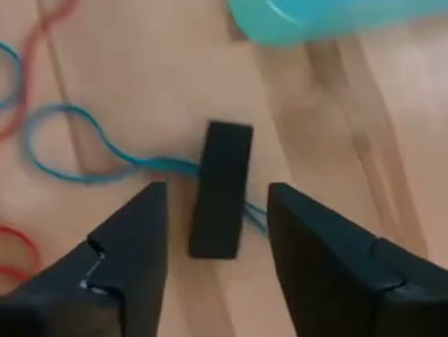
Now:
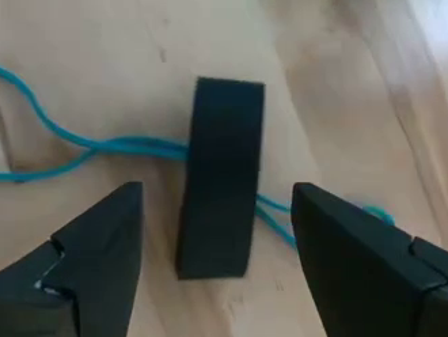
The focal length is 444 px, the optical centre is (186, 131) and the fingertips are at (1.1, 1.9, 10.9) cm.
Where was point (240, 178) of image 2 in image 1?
[233, 188]
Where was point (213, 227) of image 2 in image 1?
[214, 221]
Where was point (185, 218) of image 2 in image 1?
[196, 215]
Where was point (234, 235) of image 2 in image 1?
[228, 227]
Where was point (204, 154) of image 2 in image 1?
[210, 171]
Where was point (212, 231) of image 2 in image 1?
[213, 224]
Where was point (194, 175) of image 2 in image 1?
[203, 186]
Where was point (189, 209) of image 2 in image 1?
[199, 209]
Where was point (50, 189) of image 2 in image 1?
[108, 190]
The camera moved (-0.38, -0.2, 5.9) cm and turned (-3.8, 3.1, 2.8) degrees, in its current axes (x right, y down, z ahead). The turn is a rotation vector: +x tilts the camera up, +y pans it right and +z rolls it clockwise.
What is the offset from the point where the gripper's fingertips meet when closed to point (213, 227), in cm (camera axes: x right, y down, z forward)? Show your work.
Same point in image 1: (214, 221)
Lens distortion: small
With the camera's turn undone = (214, 221) rotated by (3.8, -3.1, -2.8) degrees = (193, 190)
Parallax in y = 190 - 227 = -37 px
Pixels from centre = 190 - 131 = 59 px
Depth = (focal length * move down - pixels from centre * move ahead) / parallax = (444 * (-0.2) - 59 * 5.9) / (-37) = (-88.8 - 348.1) / (-37) = -436.9 / (-37) = 11.8 cm
Right of the camera = (x - centre x) * depth / focal length = (213 - 186) * 11.8 / 444 = 0.7 cm
Down from the camera = (y - centre y) * depth / focal length = (227 - 131) * 11.8 / 444 = 2.6 cm
From the fingertips = (right, down, depth) - fingertips = (0.7, 2.6, 11.8) - (1.1, 1.9, 10.9) = (-0.4, 0.7, 0.9) cm
Between the fingers? maybe
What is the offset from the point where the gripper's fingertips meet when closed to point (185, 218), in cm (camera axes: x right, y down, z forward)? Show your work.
Same point in image 1: (196, 215)
Lens distortion: small
With the camera's turn undone = (196, 215) rotated by (3.8, -3.1, -2.8) degrees = (175, 185)
Parallax in y = 185 - 218 = -33 px
Pixels from centre = 185 - 131 = 54 px
Depth = (focal length * move down - pixels from centre * move ahead) / parallax = (444 * (-0.2) - 54 * 5.9) / (-33) = (-88.8 - 318.6) / (-33) = -407.4 / (-33) = 12.3 cm
Right of the camera = (x - centre x) * depth / focal length = (185 - 186) * 12.3 / 444 = 0.0 cm
Down from the camera = (y - centre y) * depth / focal length = (218 - 131) * 12.3 / 444 = 2.4 cm
From the fingertips = (right, down, depth) - fingertips = (0.0, 2.4, 12.3) - (1.1, 1.9, 10.9) = (-1.1, 0.5, 1.4) cm
Between the fingers? maybe
